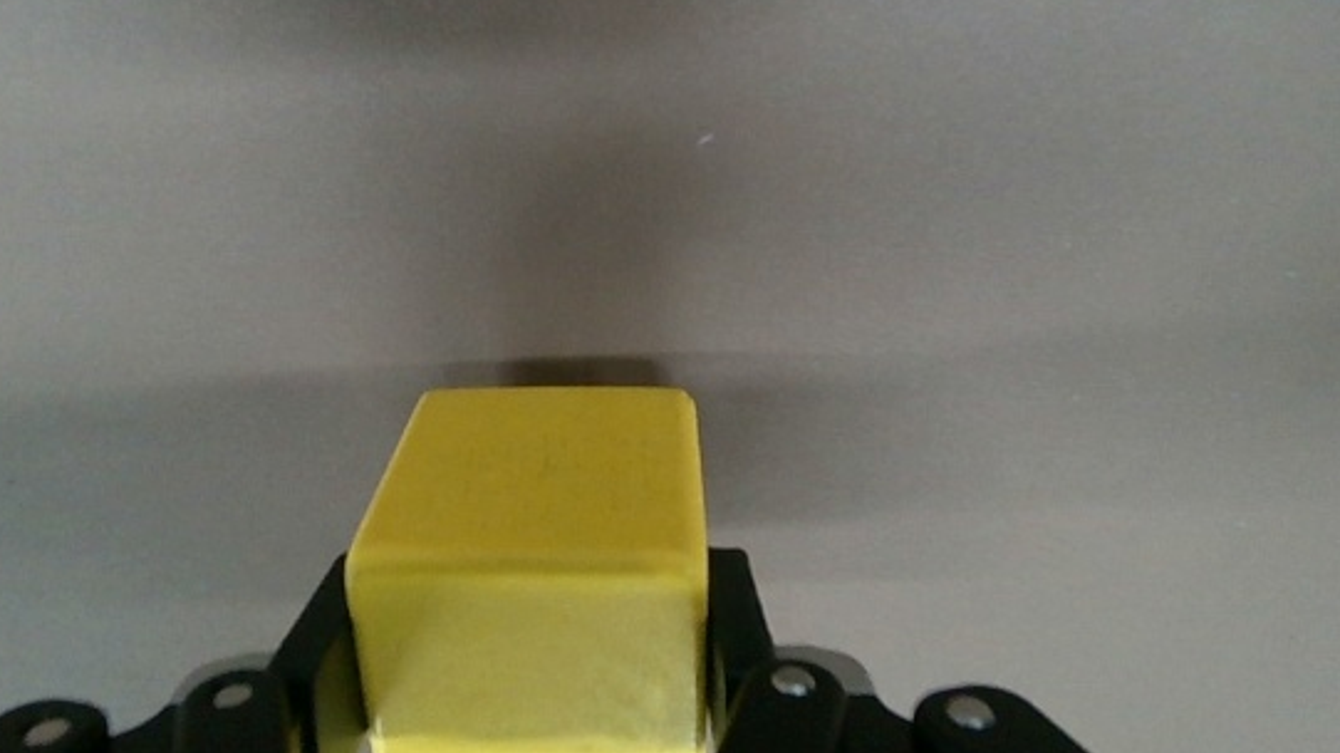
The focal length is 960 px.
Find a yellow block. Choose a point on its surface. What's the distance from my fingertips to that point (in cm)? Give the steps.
Where the fingertips would meet: pixel (540, 595), depth ≈ 16.4 cm
Yellow block: pixel (528, 558), depth ≈ 13.0 cm
Ahead = object depth - fingertip depth = 13.0 - 16.4 = -3.4 cm
Right of the fingertips ≈ 0.1 cm
Down from the fingertips ≈ -1.7 cm
Straight-line distance = sqrt(ahead^2 + right^2 + down^2) = sqrt((-3.4)^2 + 0.1^2 + (-1.7)^2) = 3.8 cm
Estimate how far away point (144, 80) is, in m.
0.168
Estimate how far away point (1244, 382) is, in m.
0.181
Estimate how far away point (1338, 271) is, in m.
0.173
